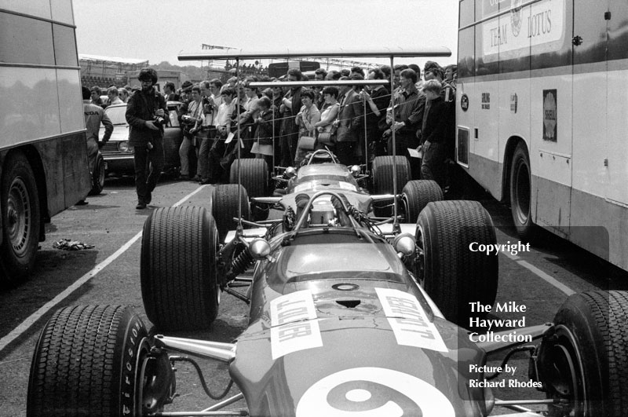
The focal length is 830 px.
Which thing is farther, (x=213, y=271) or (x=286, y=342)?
(x=213, y=271)

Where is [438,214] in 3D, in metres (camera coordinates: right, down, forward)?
(0.87, 0.04, 5.81)

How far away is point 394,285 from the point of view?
4.18 meters

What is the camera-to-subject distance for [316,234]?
5027 millimetres

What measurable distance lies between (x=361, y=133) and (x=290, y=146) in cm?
142

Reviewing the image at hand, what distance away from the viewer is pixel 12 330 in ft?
20.6

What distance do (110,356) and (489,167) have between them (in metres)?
7.85

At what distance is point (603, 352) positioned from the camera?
3.35m

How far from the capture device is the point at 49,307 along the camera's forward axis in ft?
22.8

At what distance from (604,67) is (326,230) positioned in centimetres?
312

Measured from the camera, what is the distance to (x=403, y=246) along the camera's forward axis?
495 centimetres

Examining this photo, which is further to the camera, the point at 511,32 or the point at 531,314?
the point at 511,32

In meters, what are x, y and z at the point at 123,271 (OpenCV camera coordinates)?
(-1.89, 0.62, 8.23)

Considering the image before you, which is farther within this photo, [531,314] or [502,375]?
[531,314]

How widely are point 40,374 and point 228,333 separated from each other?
2.79 m

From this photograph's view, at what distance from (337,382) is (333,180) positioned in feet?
20.5

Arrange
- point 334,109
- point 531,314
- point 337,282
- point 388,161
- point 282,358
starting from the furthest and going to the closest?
point 334,109, point 388,161, point 531,314, point 337,282, point 282,358

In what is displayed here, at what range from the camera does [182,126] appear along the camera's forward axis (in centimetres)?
1791

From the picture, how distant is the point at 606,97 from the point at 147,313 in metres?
3.98

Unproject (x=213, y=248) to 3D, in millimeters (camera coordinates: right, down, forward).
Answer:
(-702, 281, 5809)

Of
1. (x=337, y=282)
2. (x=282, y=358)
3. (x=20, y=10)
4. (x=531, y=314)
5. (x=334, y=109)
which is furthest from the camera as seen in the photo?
(x=334, y=109)

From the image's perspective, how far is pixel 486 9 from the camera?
1066cm

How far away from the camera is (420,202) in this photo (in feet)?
27.1
